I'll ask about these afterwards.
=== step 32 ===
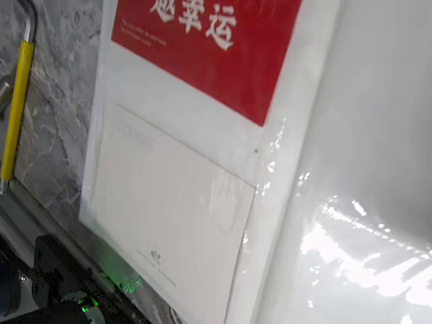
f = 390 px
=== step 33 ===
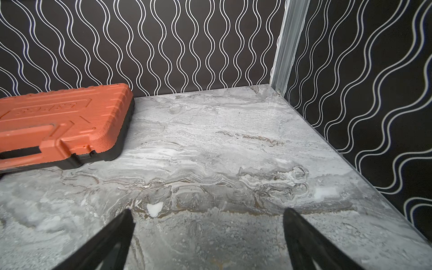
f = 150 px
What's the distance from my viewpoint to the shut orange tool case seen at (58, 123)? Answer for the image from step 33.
24 cm.
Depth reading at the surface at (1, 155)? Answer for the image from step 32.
47 cm.
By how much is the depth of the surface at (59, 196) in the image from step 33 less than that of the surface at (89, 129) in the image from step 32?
11 cm.
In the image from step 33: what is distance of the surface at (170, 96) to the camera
43 cm.
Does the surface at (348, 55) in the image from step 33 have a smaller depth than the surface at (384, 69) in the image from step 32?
No.
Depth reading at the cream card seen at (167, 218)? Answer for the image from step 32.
26 cm.
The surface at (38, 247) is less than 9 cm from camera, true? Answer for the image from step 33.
No.
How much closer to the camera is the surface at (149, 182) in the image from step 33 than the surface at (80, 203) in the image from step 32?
12 cm.
